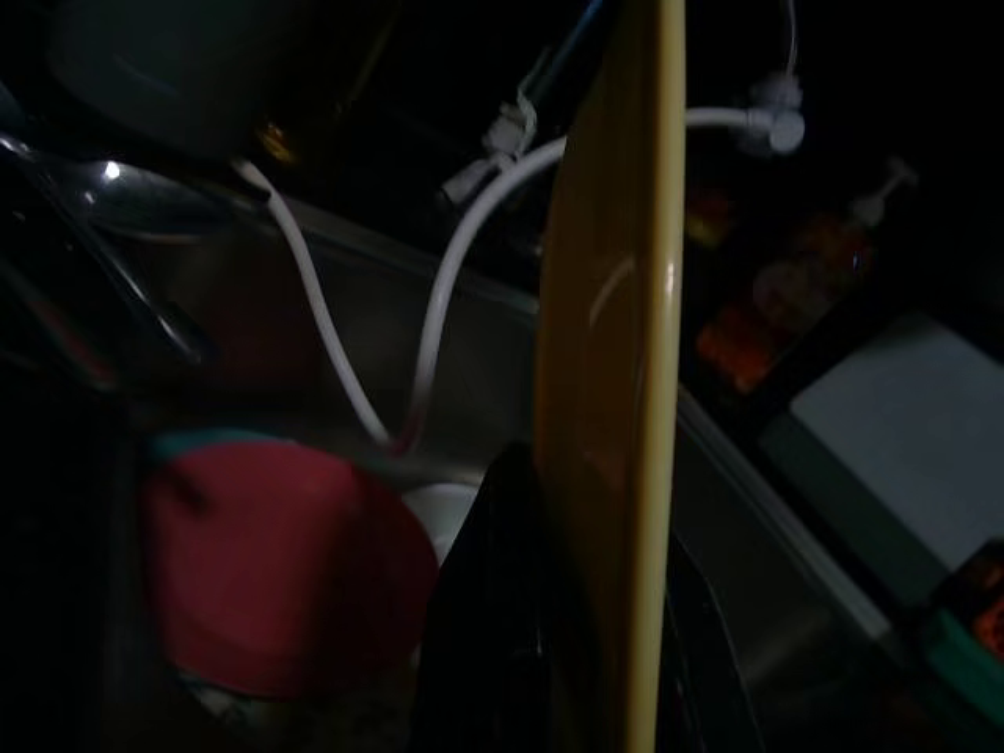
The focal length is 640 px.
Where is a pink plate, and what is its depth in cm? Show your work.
Position in the image: (283, 563)
Endpoints: (148, 584), (431, 548)
Size in the image = √((431 - 148)² + (584 - 548)²) = 285 px
True size ≈ 19.1 cm
Depth = focal length · true size / size in the image = 640 · 19.1 / 285 = 42.9 cm
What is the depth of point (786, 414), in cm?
78.8
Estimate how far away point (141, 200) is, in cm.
28.6
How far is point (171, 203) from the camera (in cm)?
29.6
